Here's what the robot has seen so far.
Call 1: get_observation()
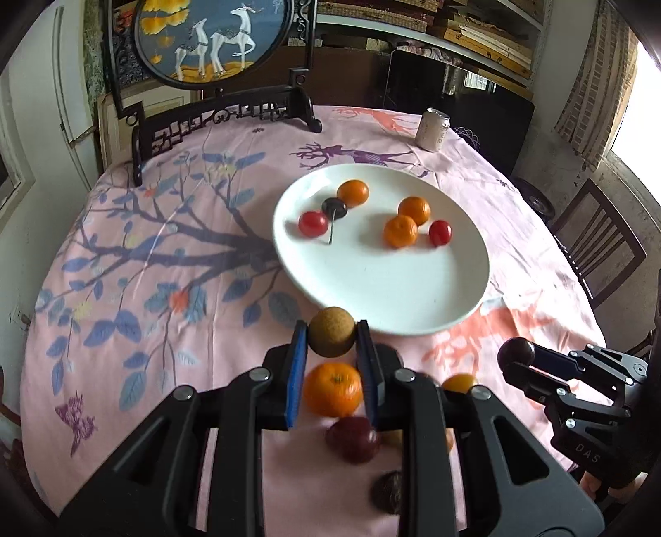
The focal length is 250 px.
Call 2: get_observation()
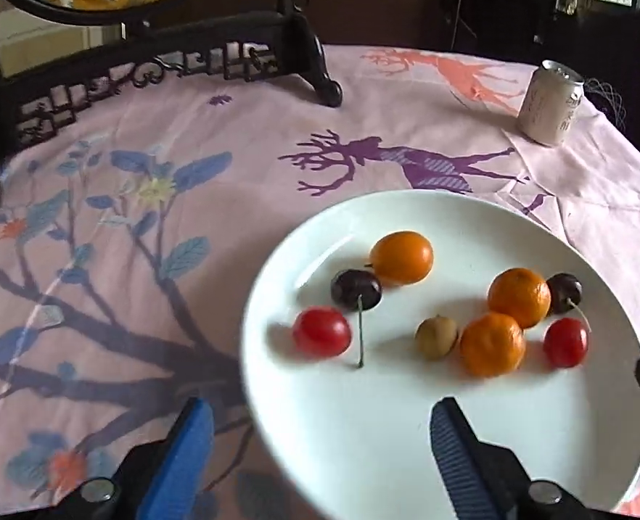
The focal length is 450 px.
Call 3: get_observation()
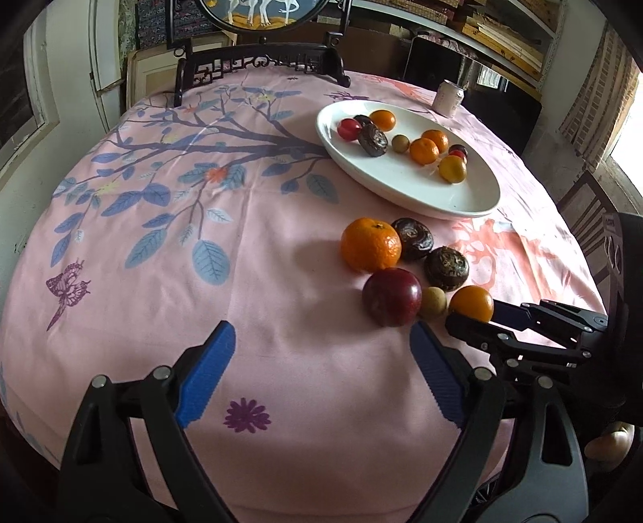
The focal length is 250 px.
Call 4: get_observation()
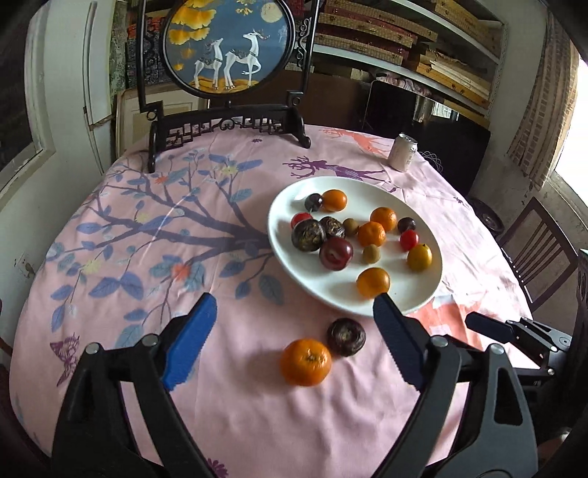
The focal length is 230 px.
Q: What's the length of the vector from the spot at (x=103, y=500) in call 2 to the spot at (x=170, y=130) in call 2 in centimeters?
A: ~40.6 cm
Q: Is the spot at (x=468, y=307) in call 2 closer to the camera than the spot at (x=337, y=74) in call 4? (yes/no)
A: Yes
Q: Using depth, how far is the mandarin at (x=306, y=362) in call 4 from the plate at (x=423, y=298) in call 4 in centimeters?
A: ~15.6 cm
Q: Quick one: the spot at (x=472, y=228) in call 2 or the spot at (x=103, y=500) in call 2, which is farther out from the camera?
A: The spot at (x=472, y=228) in call 2
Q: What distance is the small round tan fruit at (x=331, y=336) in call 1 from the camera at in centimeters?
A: ~11.7 cm
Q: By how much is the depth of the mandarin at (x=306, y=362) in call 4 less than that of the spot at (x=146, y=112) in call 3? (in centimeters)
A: 15.2 cm
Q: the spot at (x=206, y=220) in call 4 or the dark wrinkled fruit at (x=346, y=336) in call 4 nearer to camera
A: The dark wrinkled fruit at (x=346, y=336) in call 4
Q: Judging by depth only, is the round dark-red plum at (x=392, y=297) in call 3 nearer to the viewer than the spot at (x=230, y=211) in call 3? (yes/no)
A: Yes
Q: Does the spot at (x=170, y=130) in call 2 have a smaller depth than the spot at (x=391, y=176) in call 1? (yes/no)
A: No
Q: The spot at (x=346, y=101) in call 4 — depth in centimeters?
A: ~105.0 cm
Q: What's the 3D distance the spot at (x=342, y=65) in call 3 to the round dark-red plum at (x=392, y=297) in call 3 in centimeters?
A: ~56.5 cm
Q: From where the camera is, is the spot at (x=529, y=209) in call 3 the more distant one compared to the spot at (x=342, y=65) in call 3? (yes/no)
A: No
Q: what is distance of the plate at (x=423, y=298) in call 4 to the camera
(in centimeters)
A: ~22.6 cm
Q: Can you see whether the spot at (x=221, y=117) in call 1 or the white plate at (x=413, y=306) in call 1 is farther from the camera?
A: The spot at (x=221, y=117) in call 1
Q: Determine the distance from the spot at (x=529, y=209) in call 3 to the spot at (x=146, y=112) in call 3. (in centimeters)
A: ~70.6 cm
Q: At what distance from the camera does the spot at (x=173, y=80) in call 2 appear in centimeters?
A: ~49.7 cm
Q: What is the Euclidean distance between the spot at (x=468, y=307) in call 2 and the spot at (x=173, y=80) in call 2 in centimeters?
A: ~43.2 cm
